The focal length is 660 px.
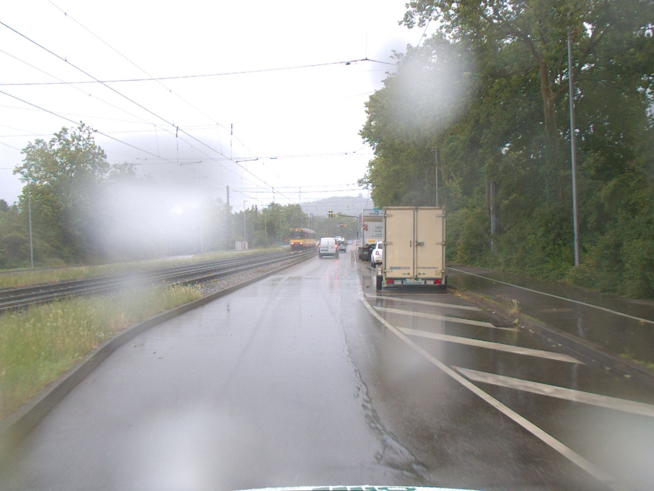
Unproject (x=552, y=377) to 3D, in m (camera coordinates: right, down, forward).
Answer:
(2.56, 1.42, 7.49)

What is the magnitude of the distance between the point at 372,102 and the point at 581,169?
1131 inches

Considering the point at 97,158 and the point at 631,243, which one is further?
the point at 97,158

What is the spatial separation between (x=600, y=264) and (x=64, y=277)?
20049 millimetres

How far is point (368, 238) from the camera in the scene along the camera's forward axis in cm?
4917

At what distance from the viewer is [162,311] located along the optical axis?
42.1 feet

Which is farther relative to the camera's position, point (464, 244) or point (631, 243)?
point (464, 244)

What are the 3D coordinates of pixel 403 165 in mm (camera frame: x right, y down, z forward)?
(8160, -8145, 70519)

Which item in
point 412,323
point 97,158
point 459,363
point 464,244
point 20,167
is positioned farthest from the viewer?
point 97,158

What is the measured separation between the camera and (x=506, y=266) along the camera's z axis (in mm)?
27964

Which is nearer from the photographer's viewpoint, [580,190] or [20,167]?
[580,190]

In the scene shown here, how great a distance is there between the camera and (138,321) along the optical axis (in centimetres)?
1133

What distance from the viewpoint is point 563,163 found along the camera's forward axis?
27139 millimetres

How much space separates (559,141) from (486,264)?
8.71 metres

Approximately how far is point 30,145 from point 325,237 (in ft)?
103

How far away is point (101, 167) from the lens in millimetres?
69293

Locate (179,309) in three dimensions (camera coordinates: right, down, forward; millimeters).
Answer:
(-3166, 1316, 14159)

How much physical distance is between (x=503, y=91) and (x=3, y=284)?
20.4 metres

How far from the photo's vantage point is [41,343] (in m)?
7.79

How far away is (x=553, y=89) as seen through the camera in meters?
28.1

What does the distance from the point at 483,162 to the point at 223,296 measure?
18265 millimetres

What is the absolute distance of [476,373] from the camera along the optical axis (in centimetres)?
763

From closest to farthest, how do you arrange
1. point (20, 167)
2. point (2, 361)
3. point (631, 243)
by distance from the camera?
point (2, 361), point (631, 243), point (20, 167)
